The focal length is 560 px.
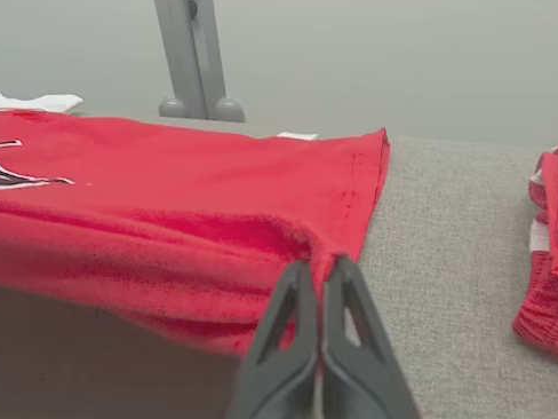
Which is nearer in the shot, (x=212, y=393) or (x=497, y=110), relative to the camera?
(x=212, y=393)

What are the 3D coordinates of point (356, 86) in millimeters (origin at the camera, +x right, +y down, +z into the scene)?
(97, -154, 703)

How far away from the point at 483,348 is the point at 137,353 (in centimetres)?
14.1

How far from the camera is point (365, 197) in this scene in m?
0.31

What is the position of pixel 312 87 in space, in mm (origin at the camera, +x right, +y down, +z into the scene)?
(43, -156, 724)

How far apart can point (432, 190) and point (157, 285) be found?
0.22 metres

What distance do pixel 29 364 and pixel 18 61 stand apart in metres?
0.69

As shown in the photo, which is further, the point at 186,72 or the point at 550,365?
the point at 186,72

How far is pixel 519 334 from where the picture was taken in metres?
0.22

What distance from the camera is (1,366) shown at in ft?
0.76

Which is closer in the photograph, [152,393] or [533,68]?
[152,393]

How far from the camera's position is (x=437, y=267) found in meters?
0.27

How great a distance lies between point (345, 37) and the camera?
673 millimetres

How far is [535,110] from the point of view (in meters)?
0.65

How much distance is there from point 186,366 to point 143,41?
603 millimetres

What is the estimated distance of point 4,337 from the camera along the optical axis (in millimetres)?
244

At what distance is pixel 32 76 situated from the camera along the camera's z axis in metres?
0.82

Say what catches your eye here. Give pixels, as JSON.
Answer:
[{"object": "triangular cut-out", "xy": [359, 326]}]
